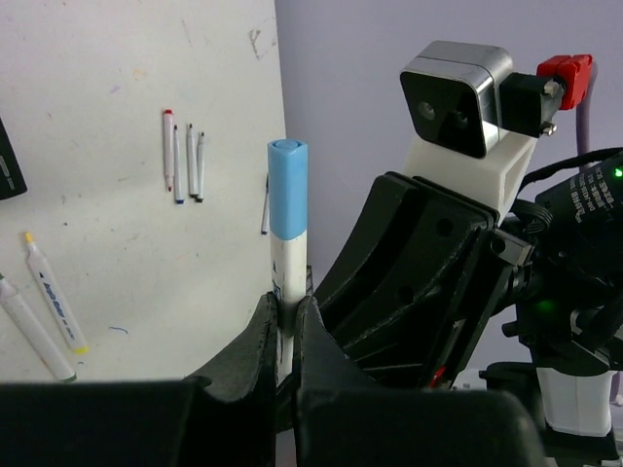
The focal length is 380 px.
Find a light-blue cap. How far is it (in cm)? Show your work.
Location: (286, 153)
Edge pixels: (269, 189), (307, 189)
Size in the image = 307 - 269 = 38 px
Actual size ≈ 1.1 cm
Distance from the camera = focal length × actual size / size in the image = 380 × 1.1 / 38 = 11.0 cm
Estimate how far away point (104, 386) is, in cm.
3.4
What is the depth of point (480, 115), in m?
0.15
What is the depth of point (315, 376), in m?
0.08
